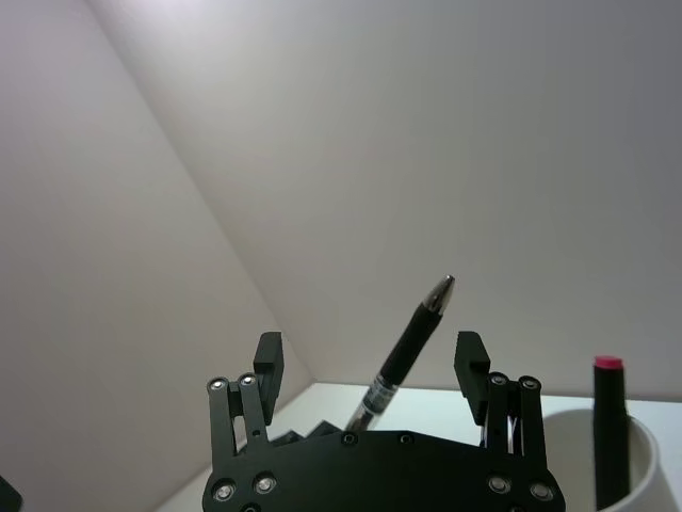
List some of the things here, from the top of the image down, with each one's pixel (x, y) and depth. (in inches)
black pen: [426, 317]; 6.7 in
black marker: [611, 418]; 8.8 in
white cup: [568, 434]; 10.2 in

